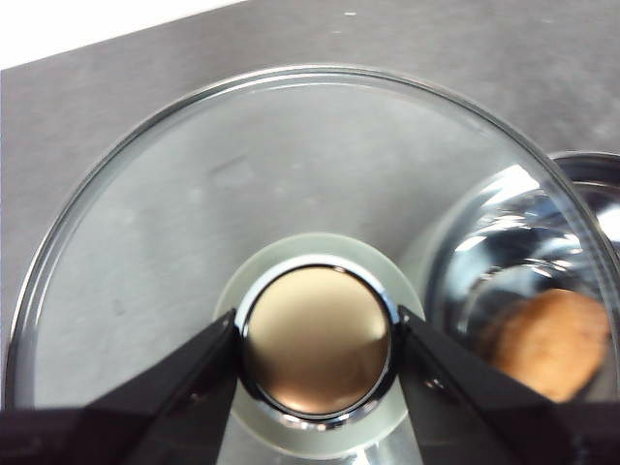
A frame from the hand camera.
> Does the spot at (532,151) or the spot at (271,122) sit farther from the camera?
the spot at (271,122)
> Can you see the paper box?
no
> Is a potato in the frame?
yes
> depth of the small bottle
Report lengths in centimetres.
not in this picture
